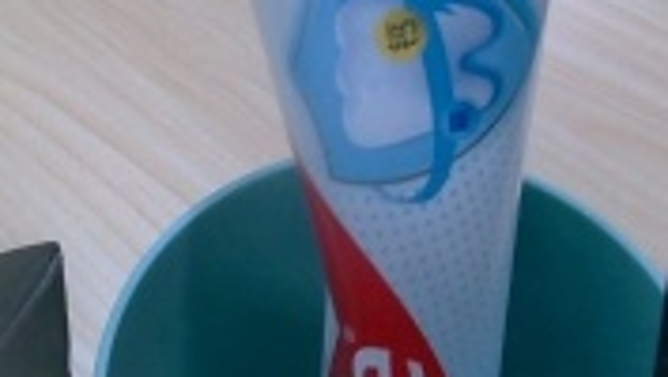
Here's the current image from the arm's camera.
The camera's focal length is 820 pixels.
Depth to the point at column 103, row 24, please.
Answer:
Approx. 32.1 cm.
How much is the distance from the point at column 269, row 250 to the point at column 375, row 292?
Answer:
Approx. 4.5 cm.
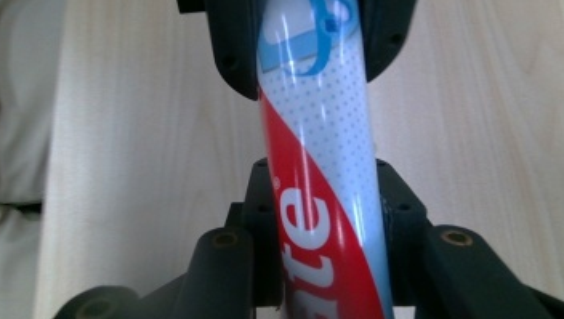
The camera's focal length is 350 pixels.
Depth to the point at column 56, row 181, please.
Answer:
Approx. 15.9 cm.
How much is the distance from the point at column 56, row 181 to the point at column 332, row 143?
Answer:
Approx. 15.3 cm.
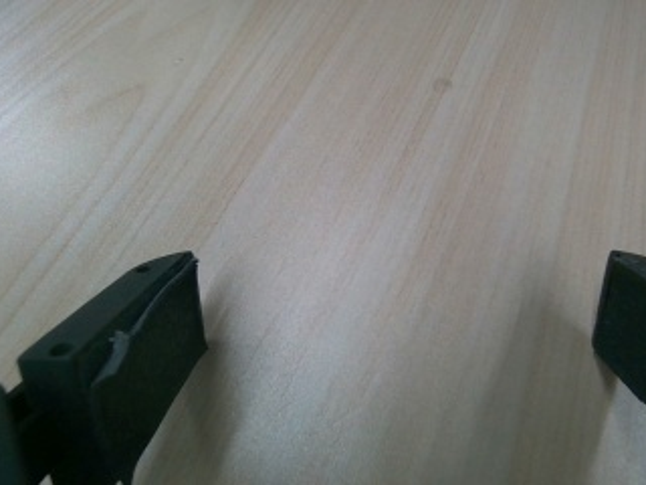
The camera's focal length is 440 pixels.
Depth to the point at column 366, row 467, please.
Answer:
Approx. 9.0 cm.
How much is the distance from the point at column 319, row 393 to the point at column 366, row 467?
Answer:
Approx. 1.8 cm.
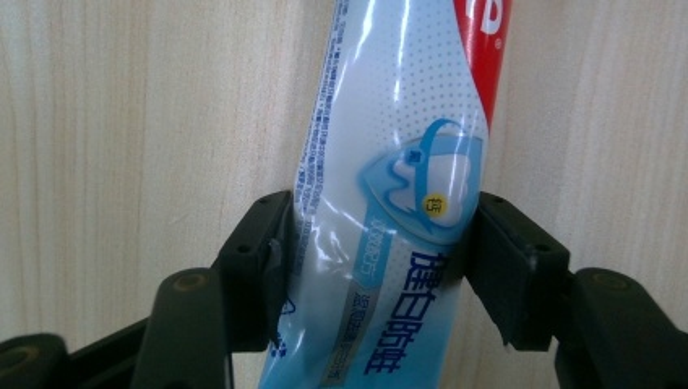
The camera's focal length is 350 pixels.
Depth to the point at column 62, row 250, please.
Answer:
Approx. 11.2 cm.
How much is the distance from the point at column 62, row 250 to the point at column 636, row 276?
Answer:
Approx. 18.8 cm.
